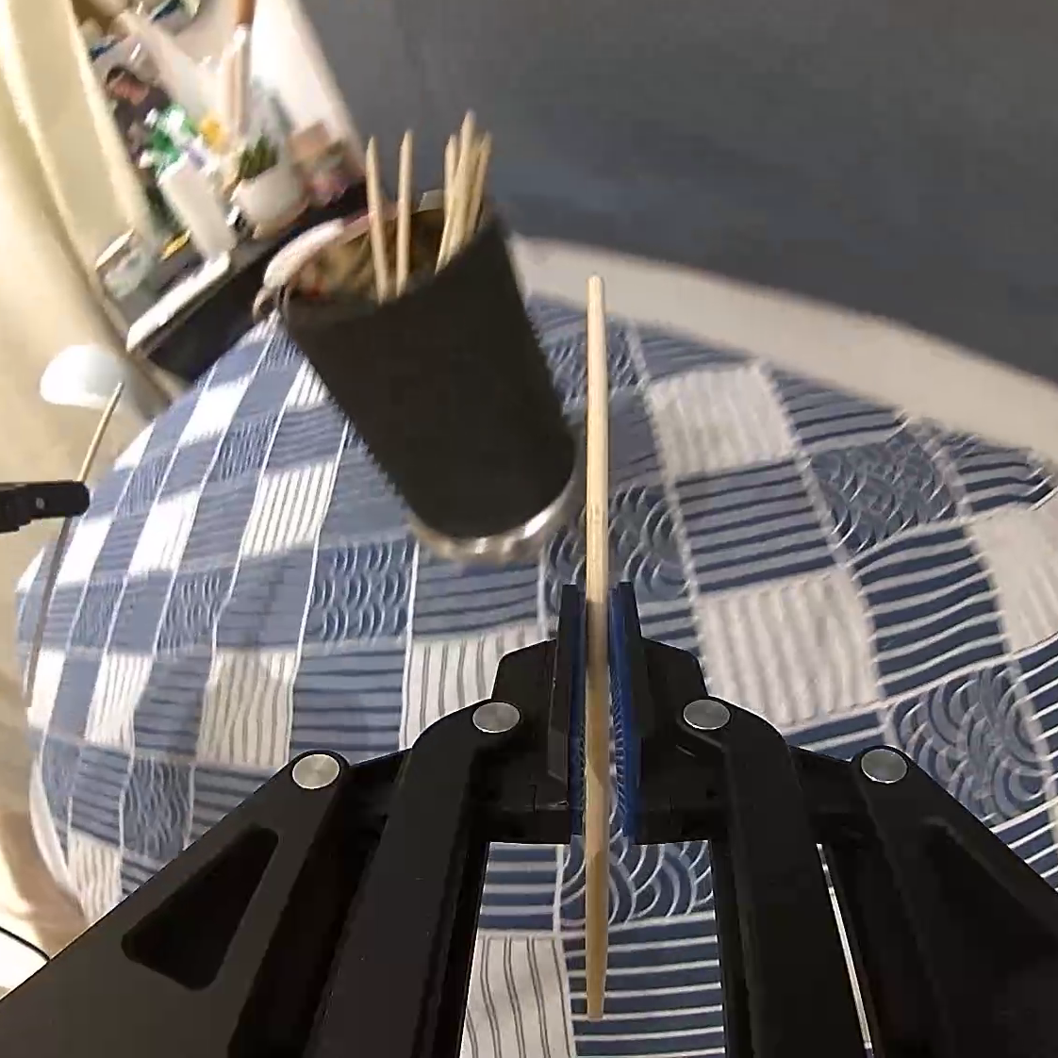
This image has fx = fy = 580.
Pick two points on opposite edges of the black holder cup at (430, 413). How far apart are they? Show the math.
True span ≈ 9.1 cm
Edge pixels: (364, 439), (548, 369)
Span in the image = sqrt((548 - 364)^2 + (439 - 369)^2) = 197 px
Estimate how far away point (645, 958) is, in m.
0.164
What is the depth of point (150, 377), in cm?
95.2
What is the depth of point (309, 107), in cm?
59.2
